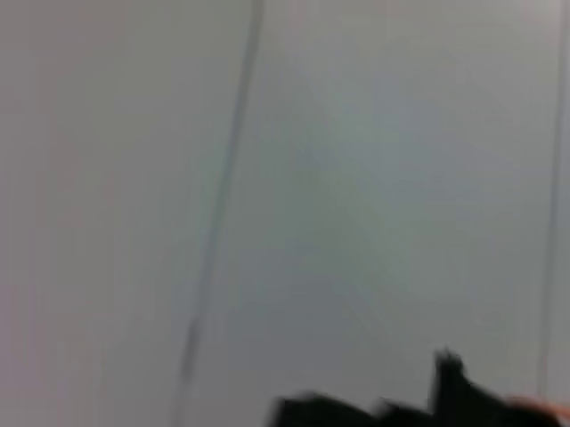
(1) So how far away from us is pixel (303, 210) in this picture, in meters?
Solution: 0.484 m.
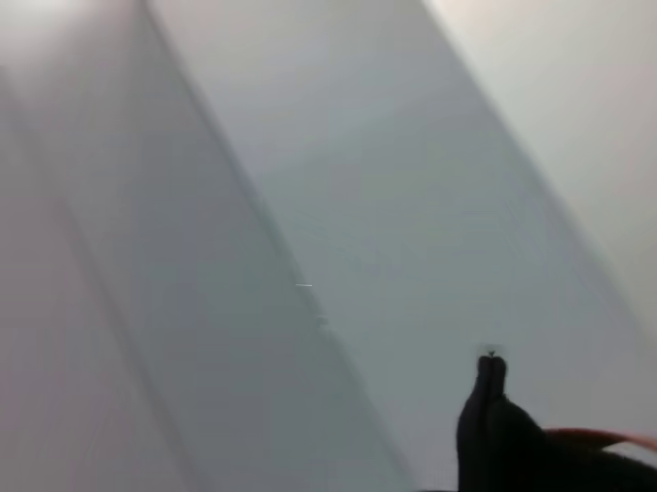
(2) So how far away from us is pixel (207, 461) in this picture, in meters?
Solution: 0.622 m.
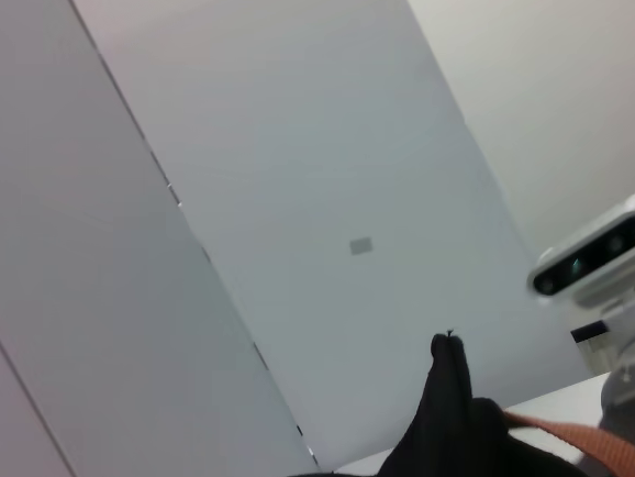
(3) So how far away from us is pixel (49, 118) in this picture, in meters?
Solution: 0.732 m.
